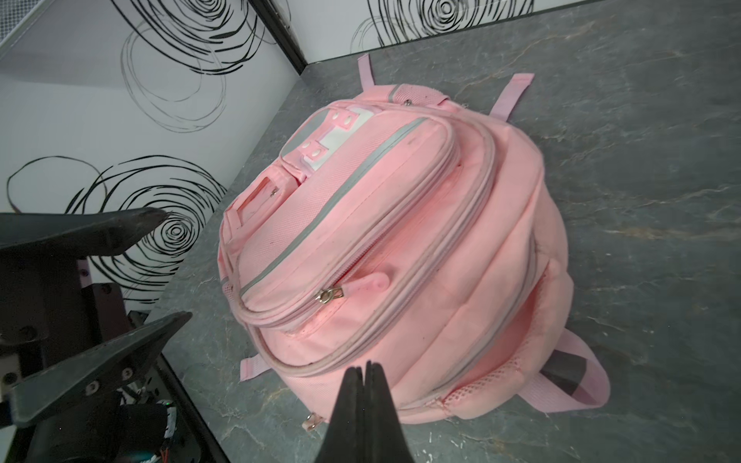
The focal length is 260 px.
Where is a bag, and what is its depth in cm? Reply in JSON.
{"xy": [392, 246], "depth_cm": 18.6}
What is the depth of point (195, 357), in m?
0.419
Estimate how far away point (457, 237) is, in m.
0.175
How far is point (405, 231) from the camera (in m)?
0.187
